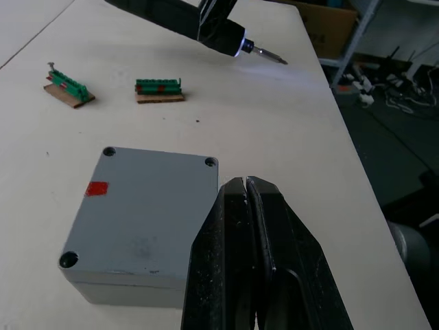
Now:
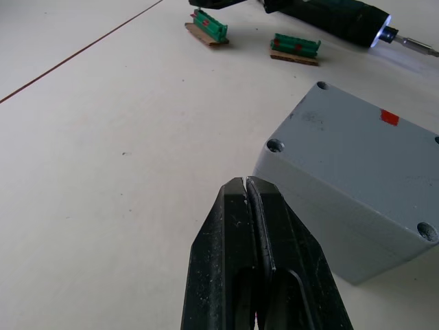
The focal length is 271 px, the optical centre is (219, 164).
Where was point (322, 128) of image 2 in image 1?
[166, 196]
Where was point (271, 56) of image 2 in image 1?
[138, 102]
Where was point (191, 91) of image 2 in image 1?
[60, 165]
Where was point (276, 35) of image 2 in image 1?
[137, 81]
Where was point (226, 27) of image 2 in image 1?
[84, 87]
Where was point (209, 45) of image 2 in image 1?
[74, 107]
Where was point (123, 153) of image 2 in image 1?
out of view
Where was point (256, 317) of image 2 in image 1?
on the gripper
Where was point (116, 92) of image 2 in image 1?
out of view
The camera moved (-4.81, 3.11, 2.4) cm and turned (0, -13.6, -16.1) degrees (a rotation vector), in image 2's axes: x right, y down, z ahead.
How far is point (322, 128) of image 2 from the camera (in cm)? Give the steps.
Same point in image 1: (166, 196)
Lens distortion: small
Corrected for the turn = (166, 196) rotated by (0, 13.6, 16.1) degrees = (224, 189)
Disparity in x = 224 − 322 = -98 px
Pixels from centre = 224 − 219 = 5 px
Depth = (focal length × move right − pixels from centre × move ahead) ÷ disparity = (271 × (-4.81) − 5 × 2.4) ÷ (-98) = (-1303.51 − 12) ÷ (-98) = -1315.51 ÷ (-98) = 13.4 cm
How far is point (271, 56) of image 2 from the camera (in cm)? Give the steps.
Same point in image 1: (138, 102)
Lens distortion: small
Corrected for the turn = (138, 102) rotated by (0, 13.6, 16.1) degrees = (223, 93)
Disparity in x = 223 − 271 = -48 px
Pixels from centre = 223 − 219 = 4 px
Depth = (focal length × move right − pixels from centre × move ahead) ÷ disparity = (271 × (-4.81) − 4 × 2.4) ÷ (-48) = (-1303.51 − 9.6) ÷ (-48) = -1313.11 ÷ (-48) = 27.4 cm
